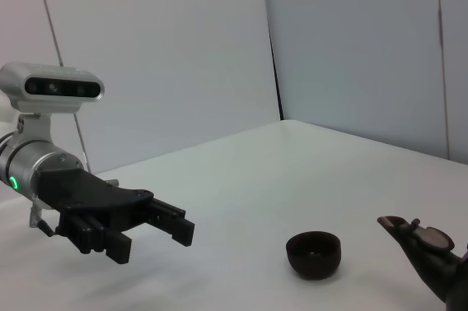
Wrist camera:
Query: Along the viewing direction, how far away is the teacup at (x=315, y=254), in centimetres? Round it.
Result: 48 centimetres.
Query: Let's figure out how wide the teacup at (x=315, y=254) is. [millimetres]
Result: 48 millimetres.
